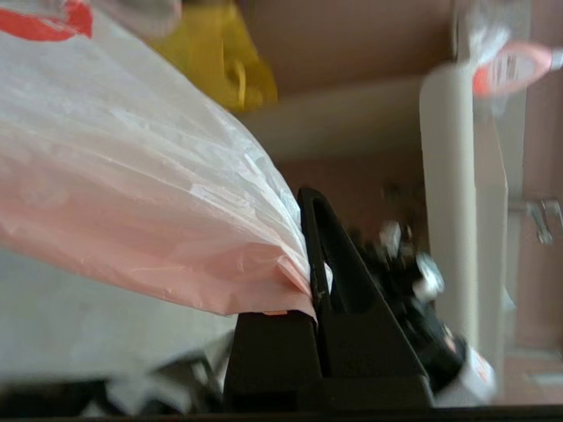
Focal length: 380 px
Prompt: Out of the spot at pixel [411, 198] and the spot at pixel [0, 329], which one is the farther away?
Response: spot at pixel [411, 198]

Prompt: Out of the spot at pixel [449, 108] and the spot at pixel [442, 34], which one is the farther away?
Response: spot at pixel [442, 34]

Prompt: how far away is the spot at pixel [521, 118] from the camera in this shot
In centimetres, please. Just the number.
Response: 109.0

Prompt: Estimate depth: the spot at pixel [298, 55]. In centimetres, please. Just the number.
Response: 100.9

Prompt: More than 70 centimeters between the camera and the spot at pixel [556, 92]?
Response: yes

